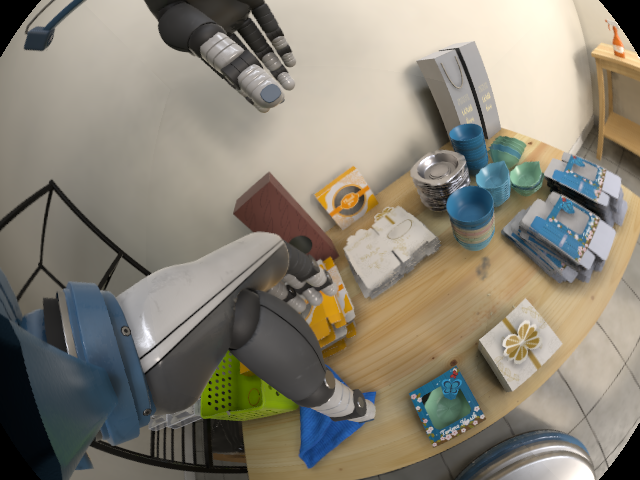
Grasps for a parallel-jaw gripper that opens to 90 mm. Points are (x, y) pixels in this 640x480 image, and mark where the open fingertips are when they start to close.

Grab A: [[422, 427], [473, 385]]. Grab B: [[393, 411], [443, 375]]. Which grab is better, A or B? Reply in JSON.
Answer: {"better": "A", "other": "finger_hits_object"}

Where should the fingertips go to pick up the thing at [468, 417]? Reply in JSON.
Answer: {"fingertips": [[419, 421], [476, 389]]}

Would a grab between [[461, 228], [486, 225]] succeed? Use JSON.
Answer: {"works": false, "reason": "too_narrow"}

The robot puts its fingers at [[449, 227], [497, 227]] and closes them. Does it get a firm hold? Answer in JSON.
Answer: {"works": true}

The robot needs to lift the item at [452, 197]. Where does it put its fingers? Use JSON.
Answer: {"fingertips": [[449, 230], [497, 223]]}

